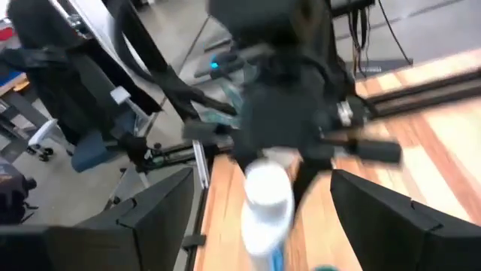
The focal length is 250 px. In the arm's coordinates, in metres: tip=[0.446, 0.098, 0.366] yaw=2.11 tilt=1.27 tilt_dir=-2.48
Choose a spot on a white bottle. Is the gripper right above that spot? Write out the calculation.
White bottle: at (267, 203)
Going straight down, the gripper lands: below the picture
Gap right in the picture ≈ -0.009 m
Gap up in the picture ≈ 0.016 m
Picture right, in the arm's axes = (cos(yaw), sin(yaw)) = (cos(2.11), sin(2.11)) = (-0.513, 0.858)
Picture up, in the arm's axes = (-sin(yaw), cos(yaw)) = (-0.858, -0.513)
Move = gap right · picture right + gap up · picture up = -0.009 · (-0.513, 0.858) + 0.016 · (-0.858, -0.513) = (-0.009, -0.016) m
Goal = tip + move = (0.446, 0.098) + (-0.009, -0.016) = (0.437, 0.082) m
Length of the move = √((-0.009)² + (-0.016)²) = 0.018 m
Lined up (within 0.02 m)? 0.018 < 0.02, so yes
